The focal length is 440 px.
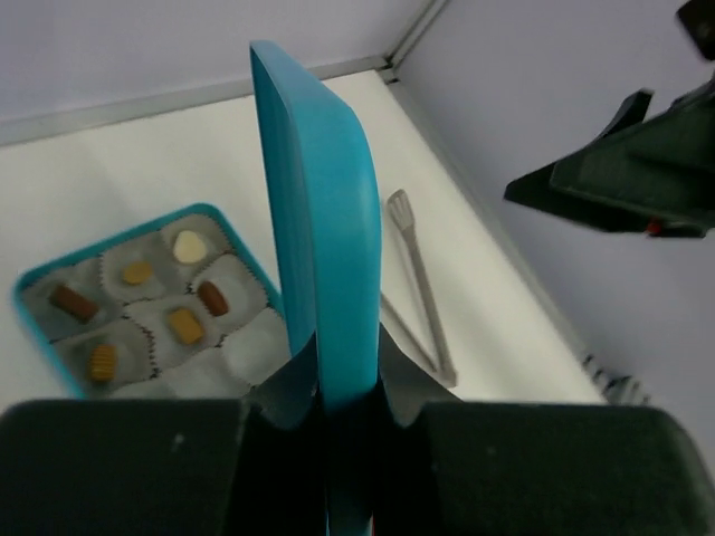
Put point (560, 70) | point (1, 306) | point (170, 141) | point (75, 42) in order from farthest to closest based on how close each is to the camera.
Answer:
point (560, 70)
point (170, 141)
point (75, 42)
point (1, 306)

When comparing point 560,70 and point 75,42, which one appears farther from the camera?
point 560,70

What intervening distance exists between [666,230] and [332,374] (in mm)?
270

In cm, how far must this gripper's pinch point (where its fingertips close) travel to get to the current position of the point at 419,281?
46.5

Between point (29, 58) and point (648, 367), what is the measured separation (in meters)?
0.947

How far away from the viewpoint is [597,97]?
0.634 metres

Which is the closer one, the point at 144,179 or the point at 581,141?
the point at 144,179

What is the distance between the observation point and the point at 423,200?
2.240 ft

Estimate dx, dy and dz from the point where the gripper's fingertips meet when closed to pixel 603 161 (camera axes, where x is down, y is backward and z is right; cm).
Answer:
(-7.2, -6.6, 12.5)

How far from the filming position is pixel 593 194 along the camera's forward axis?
218 mm

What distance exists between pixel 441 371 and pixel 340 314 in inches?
20.40

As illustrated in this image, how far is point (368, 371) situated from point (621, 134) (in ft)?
0.668

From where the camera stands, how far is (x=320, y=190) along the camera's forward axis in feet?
0.231

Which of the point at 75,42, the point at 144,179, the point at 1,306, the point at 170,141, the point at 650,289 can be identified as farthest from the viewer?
the point at 650,289

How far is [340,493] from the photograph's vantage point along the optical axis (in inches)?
3.60

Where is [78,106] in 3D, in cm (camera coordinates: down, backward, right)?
(-17.1, -45.3, -29.3)

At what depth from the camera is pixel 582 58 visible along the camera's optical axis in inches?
24.60

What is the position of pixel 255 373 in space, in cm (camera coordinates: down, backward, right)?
(9.8, -41.6, -9.8)

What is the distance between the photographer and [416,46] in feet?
2.569

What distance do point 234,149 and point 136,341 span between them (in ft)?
0.877

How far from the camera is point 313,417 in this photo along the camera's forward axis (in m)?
0.067

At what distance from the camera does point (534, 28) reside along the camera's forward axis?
64.7 centimetres

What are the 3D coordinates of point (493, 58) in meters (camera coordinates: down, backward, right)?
(-0.344, -0.706, 0.218)

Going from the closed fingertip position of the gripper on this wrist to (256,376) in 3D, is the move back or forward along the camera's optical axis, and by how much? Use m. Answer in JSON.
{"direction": "forward", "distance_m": 0.265}

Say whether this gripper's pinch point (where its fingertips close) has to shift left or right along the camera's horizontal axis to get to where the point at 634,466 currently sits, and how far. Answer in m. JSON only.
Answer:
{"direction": "right", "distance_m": 0.023}

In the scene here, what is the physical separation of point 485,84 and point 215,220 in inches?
20.95

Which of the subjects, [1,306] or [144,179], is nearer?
[1,306]
